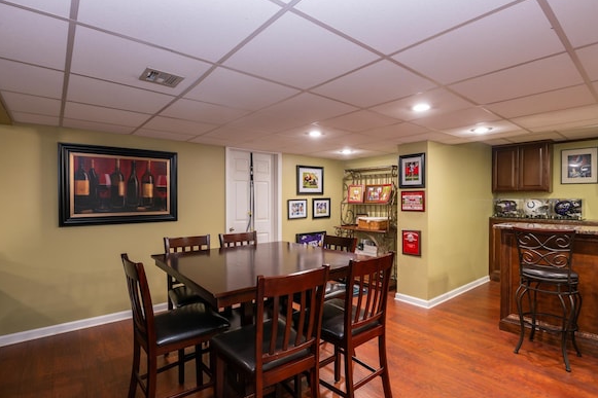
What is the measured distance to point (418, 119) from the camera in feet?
10.1

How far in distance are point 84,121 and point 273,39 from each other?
255cm

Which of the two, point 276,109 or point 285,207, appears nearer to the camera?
point 276,109

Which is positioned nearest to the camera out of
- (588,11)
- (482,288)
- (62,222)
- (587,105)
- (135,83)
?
(588,11)

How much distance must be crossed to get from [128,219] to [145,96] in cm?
196

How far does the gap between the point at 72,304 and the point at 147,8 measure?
3.46 meters

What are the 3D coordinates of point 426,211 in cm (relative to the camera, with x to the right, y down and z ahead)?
(166, 16, 414)

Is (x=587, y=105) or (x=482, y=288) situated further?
(x=482, y=288)

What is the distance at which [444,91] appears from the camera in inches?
88.8

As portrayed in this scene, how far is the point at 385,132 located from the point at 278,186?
2.17 metres

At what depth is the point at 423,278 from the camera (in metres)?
4.19

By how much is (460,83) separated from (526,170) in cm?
375

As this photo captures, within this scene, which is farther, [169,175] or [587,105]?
[169,175]

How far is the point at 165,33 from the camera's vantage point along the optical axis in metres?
1.48

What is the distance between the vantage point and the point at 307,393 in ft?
7.67

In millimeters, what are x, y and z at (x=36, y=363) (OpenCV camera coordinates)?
(-2283, 1436, 2780)

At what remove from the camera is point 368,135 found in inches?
149

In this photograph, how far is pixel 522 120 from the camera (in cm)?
316

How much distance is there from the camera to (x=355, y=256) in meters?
2.66

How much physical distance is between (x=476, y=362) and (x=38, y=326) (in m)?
4.27

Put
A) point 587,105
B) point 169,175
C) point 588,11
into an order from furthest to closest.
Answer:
point 169,175
point 587,105
point 588,11

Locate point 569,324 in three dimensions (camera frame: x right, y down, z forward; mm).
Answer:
(2403, 1115, 2784)

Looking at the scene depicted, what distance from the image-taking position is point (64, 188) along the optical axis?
343 centimetres
